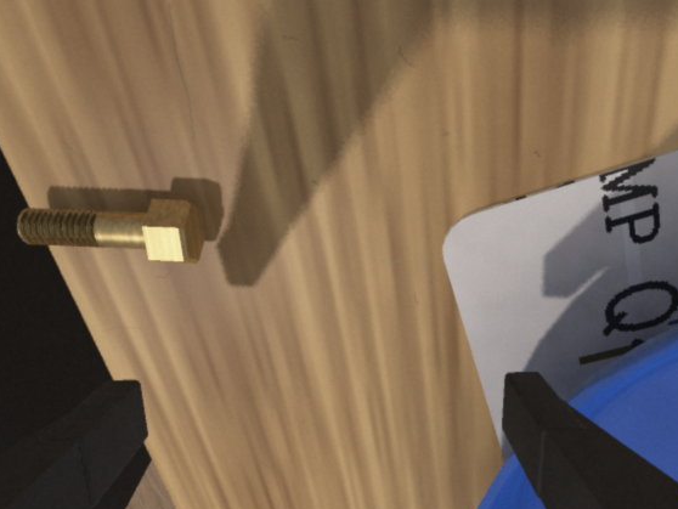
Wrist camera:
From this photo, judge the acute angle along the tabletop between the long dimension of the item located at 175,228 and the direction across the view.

0°.

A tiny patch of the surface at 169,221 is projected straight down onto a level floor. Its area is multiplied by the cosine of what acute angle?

59°.

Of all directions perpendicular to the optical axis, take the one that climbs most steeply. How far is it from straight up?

65°.

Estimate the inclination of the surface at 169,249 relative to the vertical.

90°.

